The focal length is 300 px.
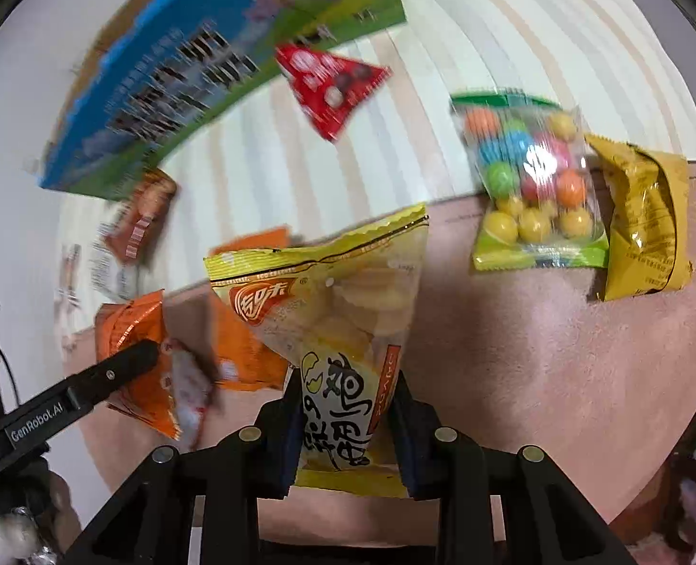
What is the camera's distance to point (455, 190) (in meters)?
0.158

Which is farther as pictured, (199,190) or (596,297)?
(199,190)

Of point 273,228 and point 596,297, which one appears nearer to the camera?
point 596,297

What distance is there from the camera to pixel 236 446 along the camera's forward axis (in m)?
0.066

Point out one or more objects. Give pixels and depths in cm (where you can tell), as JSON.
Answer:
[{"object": "yellow egg-cracker bag", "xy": [335, 322]}, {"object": "red triangular packet", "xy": [330, 83], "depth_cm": 17.8}, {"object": "mat", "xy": [541, 384], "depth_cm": 14.7}, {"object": "dark-yellow packet", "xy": [646, 221]}]

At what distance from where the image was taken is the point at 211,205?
0.228 m

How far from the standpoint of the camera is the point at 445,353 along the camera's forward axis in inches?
6.46

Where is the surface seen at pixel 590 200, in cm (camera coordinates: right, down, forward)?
(13.8, -4.9, 12.1)

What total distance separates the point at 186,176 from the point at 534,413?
0.347 m

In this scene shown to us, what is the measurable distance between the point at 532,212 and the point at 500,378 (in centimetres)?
9.8

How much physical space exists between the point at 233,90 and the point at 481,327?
257mm

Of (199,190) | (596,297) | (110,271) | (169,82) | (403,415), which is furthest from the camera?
(110,271)

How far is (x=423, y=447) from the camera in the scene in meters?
0.069

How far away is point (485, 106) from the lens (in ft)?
0.462

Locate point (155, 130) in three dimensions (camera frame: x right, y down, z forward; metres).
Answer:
(-0.174, -0.143, 0.202)

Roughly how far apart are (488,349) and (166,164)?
33.2cm

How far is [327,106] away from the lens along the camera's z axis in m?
0.183

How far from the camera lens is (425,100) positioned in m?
0.159
